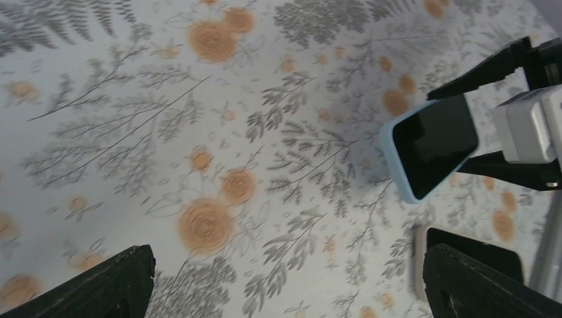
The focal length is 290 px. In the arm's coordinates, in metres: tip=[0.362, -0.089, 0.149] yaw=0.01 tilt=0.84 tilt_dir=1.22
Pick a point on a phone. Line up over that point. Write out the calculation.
Phone: pixel (437, 136)
Spot straight below the gripper: (221, 260)
Offset right in the picture ≈ 0.188 m
Offset up in the picture ≈ 0.111 m
Picture right, in the arm's axes = (cos(yaw), sin(yaw)) = (cos(0.01), sin(0.01)) = (1.000, 0.010)
Picture up, in the arm's axes = (-sin(yaw), cos(yaw)) = (-0.010, 1.000)
Move = offset right × picture right + offset up × picture up = 0.188 × (1.000, 0.010) + 0.111 × (-0.010, 1.000) = (0.187, 0.113) m
New position = tip + move = (0.362, -0.089) + (0.187, 0.113) = (0.549, 0.024) m
Length of the move = √(0.187² + 0.113²) = 0.218 m
Lined up already (within 0.02 m)? 0.218 ≥ 0.02, so no
